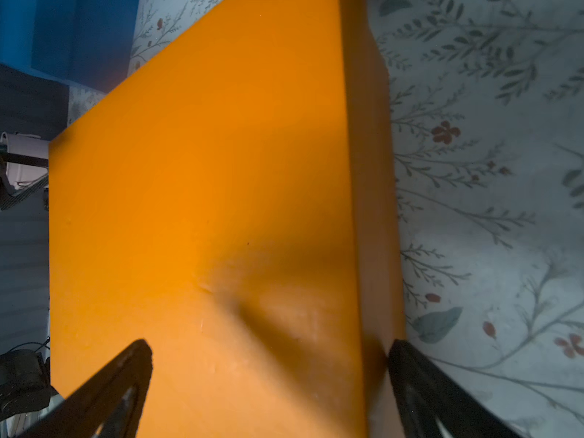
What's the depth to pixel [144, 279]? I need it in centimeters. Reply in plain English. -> Relative to the camera, pixel [144, 279] sits at a depth of 14.2 centimeters.
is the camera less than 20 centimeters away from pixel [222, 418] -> Yes
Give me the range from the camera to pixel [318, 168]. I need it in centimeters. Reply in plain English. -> Pixel [318, 168] appears at a camera distance of 8.7 centimeters.
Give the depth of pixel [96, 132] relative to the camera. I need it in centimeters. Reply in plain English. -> The distance from the camera to pixel [96, 132] is 18.7 centimeters.
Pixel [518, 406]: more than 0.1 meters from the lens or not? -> Yes
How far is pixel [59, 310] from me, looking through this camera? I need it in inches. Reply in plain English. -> The estimated depth of pixel [59, 310] from the camera is 9.1 inches.
